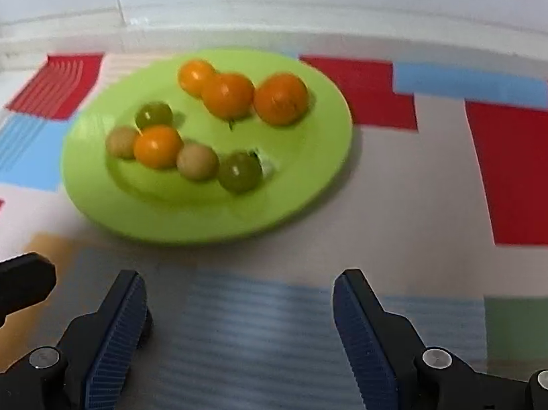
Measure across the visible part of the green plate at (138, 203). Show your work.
Real span ≈ 21.3 cm
Opposite edges: (61, 176), (351, 118)
Span in the image = sqrt((351 - 61)^2 + (176 - 118)^2) = 296 px
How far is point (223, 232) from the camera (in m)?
0.232
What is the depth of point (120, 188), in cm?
27.6
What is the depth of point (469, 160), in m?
0.272
